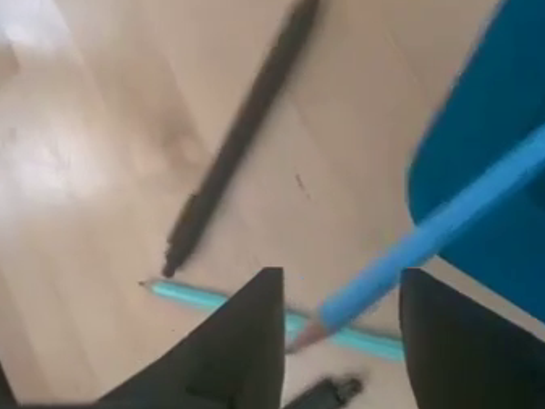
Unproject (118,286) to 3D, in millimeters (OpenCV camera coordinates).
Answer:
(-84, 46, 294)

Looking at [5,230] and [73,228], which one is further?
[5,230]

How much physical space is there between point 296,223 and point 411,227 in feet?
0.166

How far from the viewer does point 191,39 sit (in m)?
0.241

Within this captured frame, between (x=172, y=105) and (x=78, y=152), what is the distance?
3.05 inches

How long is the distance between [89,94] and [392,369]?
0.681ft

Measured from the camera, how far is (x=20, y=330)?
0.358m

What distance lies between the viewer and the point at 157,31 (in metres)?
0.252

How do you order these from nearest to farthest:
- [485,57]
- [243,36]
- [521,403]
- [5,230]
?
[521,403]
[485,57]
[243,36]
[5,230]

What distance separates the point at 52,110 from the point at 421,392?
27.7 cm

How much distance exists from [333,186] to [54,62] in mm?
187

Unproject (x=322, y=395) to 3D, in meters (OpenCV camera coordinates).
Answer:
(0.022, 0.082, 0.223)

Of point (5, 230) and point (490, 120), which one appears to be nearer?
point (490, 120)

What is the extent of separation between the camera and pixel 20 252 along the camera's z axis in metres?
0.344

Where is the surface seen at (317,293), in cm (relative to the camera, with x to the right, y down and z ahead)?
(2.0, 3.8, 22.2)

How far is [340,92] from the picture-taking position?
0.203 metres

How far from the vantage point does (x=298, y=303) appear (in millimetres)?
228

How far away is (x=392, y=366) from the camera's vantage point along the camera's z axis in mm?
207

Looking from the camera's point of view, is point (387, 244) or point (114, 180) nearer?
point (387, 244)

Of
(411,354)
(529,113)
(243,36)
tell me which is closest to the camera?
(411,354)

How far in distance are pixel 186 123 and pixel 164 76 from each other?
0.085ft

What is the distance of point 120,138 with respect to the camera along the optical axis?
27.6 centimetres

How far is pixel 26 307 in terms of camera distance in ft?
1.150
